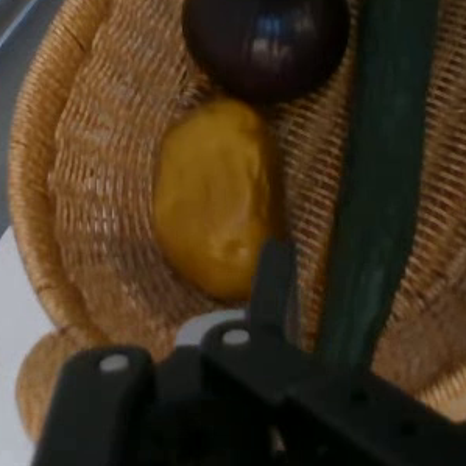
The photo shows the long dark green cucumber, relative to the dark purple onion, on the right.
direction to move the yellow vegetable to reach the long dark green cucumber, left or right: right
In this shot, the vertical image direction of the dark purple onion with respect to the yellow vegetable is up.
